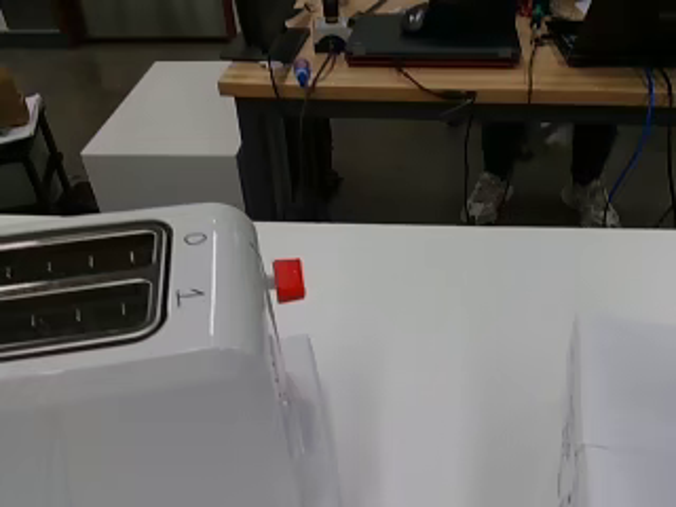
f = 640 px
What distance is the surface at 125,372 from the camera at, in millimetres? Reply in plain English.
The surface at 125,372 has a depth from the camera of 329 mm.

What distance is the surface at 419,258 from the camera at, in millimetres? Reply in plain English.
The surface at 419,258 has a depth from the camera of 721 mm.

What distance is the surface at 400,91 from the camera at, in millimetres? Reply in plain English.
The surface at 400,91 has a depth from the camera of 1153 mm.

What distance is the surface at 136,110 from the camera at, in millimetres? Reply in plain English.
The surface at 136,110 has a depth from the camera of 1687 mm.

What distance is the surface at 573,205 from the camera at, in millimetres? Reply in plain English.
The surface at 573,205 has a depth from the camera of 1989 mm.

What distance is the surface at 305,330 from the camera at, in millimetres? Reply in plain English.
The surface at 305,330 has a depth from the camera of 644 mm.

